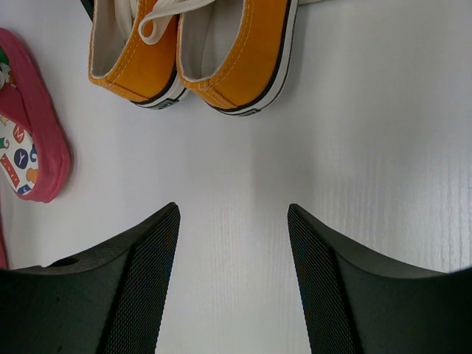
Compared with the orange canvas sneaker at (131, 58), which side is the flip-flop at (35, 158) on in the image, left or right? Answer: left
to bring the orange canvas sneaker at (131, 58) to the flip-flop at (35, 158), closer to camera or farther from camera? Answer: farther
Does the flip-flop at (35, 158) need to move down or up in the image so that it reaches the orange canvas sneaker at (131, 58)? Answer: up
